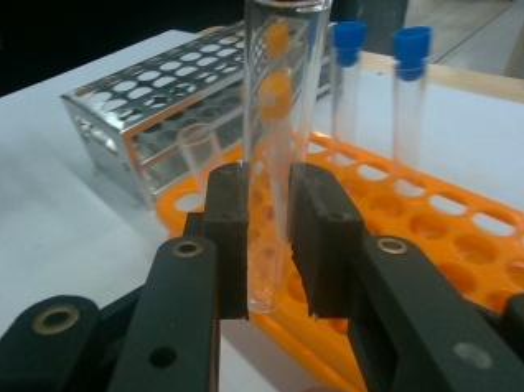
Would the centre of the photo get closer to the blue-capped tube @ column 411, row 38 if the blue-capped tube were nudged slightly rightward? no
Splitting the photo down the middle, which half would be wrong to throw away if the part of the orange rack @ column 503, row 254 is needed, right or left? right
